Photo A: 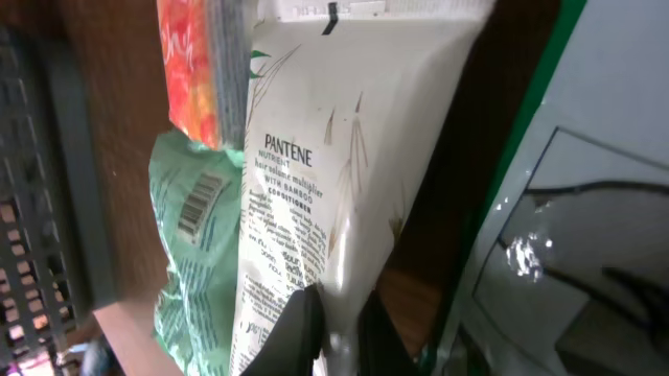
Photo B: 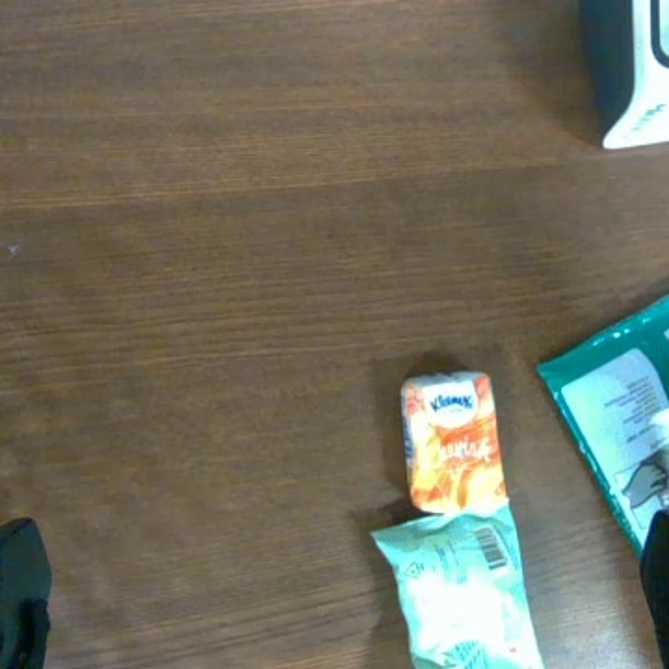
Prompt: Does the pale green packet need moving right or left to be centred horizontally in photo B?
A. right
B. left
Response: B. left

